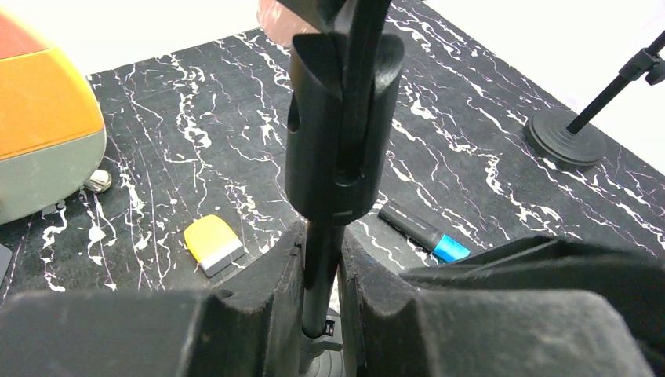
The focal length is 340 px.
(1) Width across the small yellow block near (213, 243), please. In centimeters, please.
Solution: 4.3
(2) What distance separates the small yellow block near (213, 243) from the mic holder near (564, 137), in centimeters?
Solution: 49.7
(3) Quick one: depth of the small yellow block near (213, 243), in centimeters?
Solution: 33.0
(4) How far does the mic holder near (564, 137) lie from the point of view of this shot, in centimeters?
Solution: 48.5
